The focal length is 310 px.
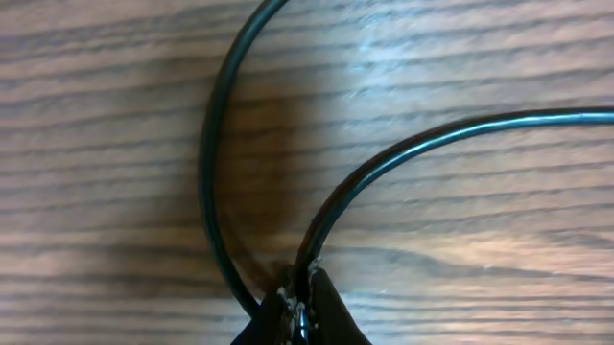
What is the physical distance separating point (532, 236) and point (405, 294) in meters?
0.04

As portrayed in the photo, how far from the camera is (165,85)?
8.4 cm

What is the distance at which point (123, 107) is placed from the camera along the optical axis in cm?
8.5

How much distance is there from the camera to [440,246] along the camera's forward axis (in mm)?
99

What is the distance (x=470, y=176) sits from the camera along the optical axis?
0.311 feet

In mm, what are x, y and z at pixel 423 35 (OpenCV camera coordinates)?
(32, -38, 86)

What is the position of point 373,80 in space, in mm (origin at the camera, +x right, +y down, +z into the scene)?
(18, -26, 87)

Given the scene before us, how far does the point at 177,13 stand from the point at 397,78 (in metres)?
0.06

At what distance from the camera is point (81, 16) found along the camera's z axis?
0.08m

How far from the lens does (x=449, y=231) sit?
98 millimetres

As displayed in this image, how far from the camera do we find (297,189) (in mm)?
92

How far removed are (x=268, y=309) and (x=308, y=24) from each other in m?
0.07

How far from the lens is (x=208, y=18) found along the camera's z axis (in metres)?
0.08

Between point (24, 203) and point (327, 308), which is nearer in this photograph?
point (327, 308)

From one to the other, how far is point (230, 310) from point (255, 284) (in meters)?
0.01
